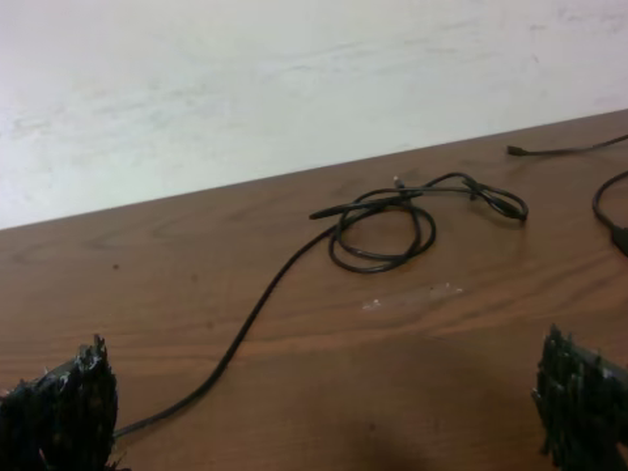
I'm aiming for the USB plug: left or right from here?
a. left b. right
b
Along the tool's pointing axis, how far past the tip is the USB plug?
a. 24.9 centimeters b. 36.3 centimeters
a
